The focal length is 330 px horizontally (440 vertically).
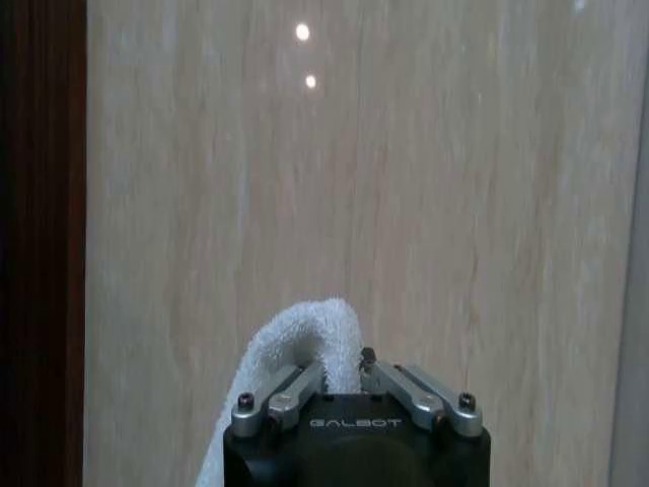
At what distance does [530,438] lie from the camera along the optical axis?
0.32 metres

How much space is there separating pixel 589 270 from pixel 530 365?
0.09 metres

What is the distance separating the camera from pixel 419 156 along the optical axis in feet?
0.99

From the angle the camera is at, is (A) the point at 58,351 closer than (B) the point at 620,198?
Yes

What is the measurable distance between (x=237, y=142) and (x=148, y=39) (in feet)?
0.33

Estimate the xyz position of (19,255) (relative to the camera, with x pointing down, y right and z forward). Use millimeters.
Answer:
(3, -242, 254)

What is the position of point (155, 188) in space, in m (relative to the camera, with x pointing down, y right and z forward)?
(-0.041, -0.152, 0.287)

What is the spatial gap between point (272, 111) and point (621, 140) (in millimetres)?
338

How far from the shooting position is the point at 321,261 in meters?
0.30

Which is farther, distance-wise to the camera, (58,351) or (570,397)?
(570,397)

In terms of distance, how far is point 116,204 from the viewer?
28.6 centimetres

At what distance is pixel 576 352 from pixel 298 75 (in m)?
0.34

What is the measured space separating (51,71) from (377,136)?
0.27 metres

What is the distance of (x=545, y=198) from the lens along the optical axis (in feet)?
1.03

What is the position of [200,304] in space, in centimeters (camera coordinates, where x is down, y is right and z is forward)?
(3.7, -11.5, 29.4)

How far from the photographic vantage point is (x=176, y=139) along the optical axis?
0.29 meters

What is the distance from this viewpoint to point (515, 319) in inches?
12.50

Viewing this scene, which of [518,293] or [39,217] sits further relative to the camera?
[518,293]

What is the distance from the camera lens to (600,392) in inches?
12.78

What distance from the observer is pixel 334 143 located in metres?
0.30

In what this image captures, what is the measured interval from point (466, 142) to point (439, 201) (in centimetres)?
4.9
